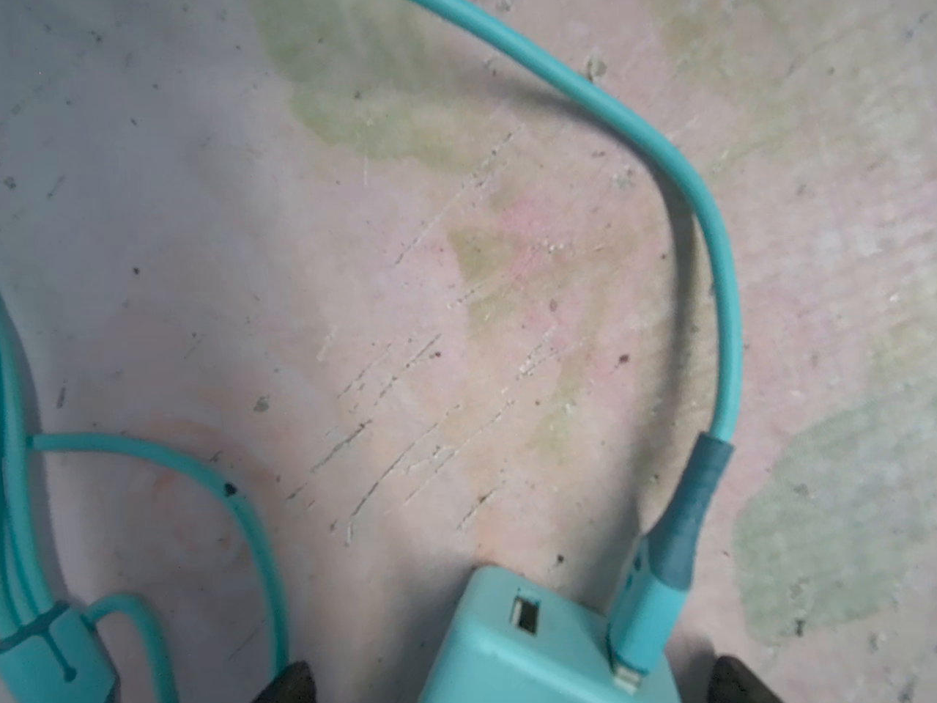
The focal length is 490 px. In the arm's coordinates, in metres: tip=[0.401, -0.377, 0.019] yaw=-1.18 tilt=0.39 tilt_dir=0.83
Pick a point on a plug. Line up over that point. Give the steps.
Plug: at (538, 693)
Spot straight below the gripper: (502, 683)
Gap right in the image ~ 0.008 m
Gap up in the image ~ 0.009 m (measured in the arm's xy plane; from this camera angle, the point appears below the landing spot)
Image right, in the arm's axes = (cos(yaw), sin(yaw)) = (cos(-1.18), sin(-1.18)) = (0.381, -0.925)
Image up, in the arm's axes = (-sin(yaw), cos(yaw)) = (0.925, 0.381)
Move = gap right * image right + gap up * image up = 0.008 * (0.381, -0.925) + 0.009 * (0.925, 0.381) = (0.011, -0.004) m
New position = tip + move = (0.401, -0.377) + (0.011, -0.004) = (0.412, -0.381) m
Distance to move = sqrt(0.011**2 + (-0.004)**2) = 0.012 m
Lined up before the move (within 0.02 m)? 0.012 < 0.02, so yes
